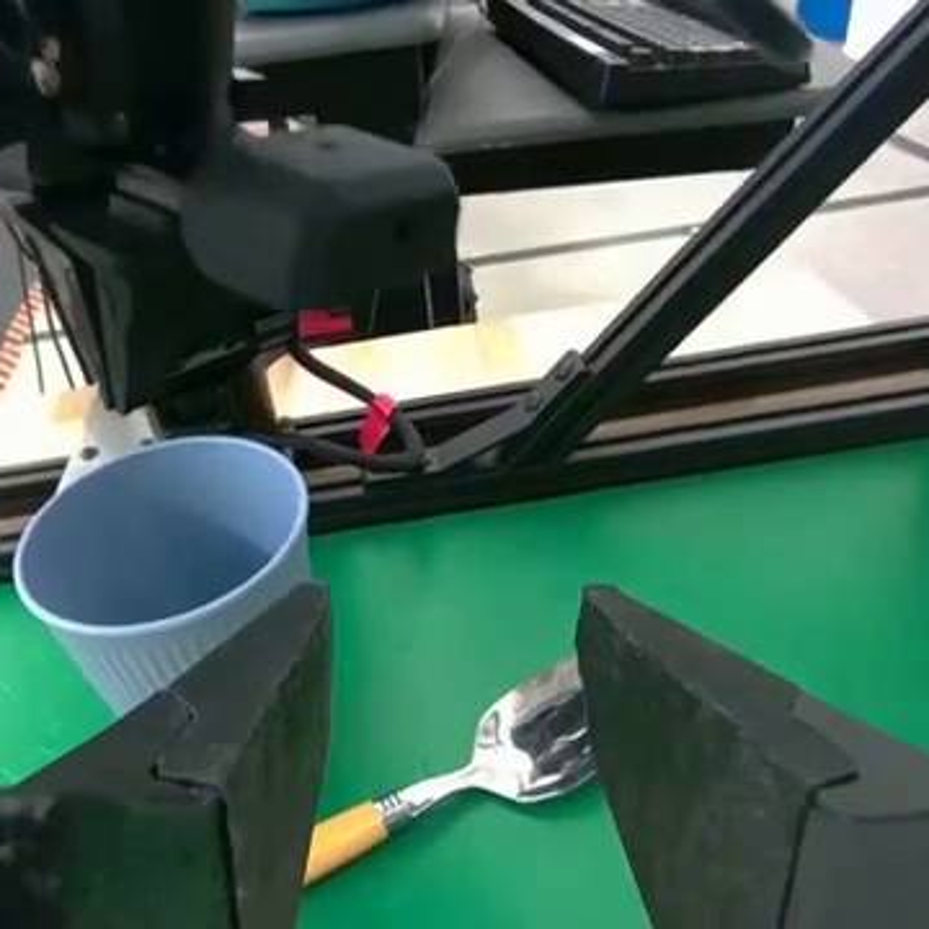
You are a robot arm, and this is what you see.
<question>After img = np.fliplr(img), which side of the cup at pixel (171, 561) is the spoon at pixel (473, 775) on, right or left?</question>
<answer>Left.</answer>
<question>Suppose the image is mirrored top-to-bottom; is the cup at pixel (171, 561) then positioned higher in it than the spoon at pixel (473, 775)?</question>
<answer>No.</answer>
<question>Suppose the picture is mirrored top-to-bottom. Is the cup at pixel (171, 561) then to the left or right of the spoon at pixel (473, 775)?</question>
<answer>Left.</answer>
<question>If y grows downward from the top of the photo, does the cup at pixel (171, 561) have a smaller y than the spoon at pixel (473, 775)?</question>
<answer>Yes.</answer>
